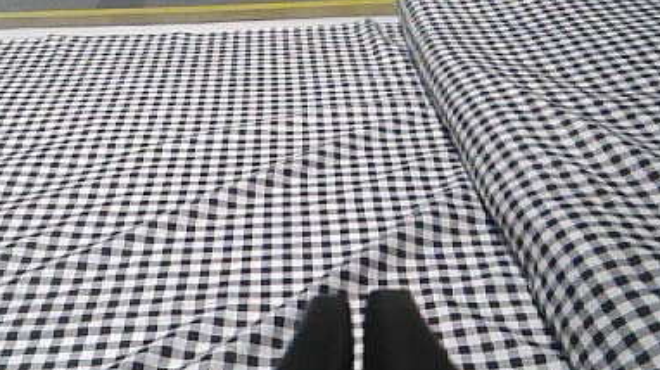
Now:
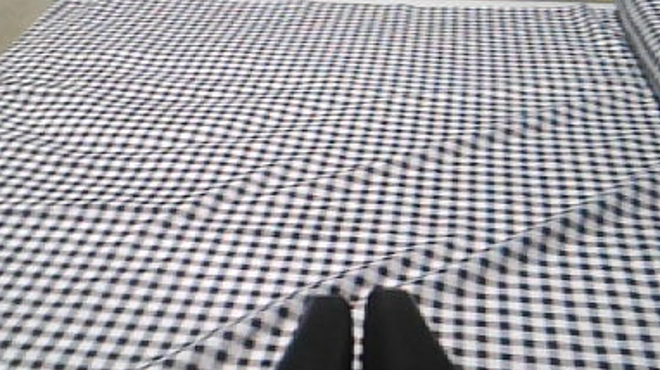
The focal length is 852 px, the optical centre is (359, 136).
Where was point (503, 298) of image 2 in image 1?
out of view
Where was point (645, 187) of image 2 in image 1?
[428, 222]
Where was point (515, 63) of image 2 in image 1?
[298, 90]
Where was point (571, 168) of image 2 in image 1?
[353, 208]
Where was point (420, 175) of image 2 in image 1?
[190, 235]
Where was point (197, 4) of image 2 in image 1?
out of view
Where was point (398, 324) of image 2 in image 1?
on the gripper
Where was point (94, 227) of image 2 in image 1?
out of view
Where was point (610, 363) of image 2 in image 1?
out of view
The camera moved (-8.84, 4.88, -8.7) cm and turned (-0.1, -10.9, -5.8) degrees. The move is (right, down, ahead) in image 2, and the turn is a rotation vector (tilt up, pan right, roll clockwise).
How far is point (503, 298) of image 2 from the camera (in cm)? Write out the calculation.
Match in image 1: out of view, so can't triangulate
Depth ~ 82.2 cm
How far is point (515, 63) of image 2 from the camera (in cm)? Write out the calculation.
Match in image 1: (298, 90)
Lens distortion: small
With the camera's turn undone = (298, 90) rotated by (0.1, 10.9, 5.8) degrees = (465, 91)
Disparity in x = 465 - 515 = -50 px
Pixels from centre = 465 - 359 = 106 px
Depth = (focal length * move right - pixels from centre * move ahead) / disparity = (852 * (-8.84) - 106 * (-8.7)) / (-50) = (-7531.68 - (-922.2)) / (-50) = -6609.48 / (-50) = 132.2 cm
